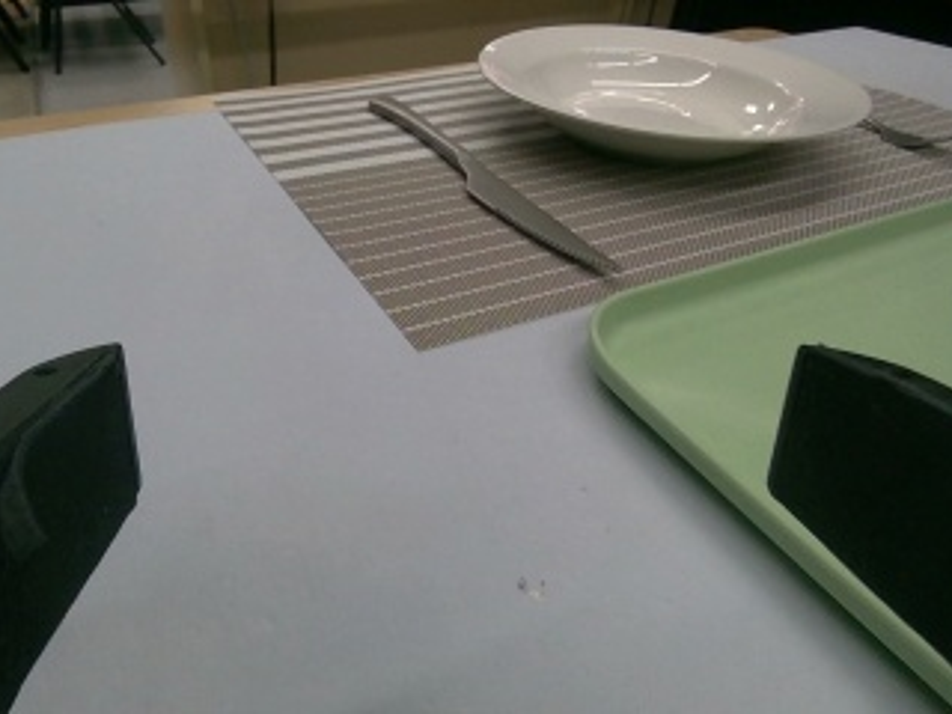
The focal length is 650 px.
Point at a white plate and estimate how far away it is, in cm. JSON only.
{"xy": [664, 96], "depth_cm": 42.3}
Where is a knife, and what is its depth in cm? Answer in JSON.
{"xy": [495, 194], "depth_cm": 31.8}
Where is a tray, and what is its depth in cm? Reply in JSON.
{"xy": [891, 290], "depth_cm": 25.8}
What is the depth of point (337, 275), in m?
0.264
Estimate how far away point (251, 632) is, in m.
0.149
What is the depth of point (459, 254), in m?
0.278
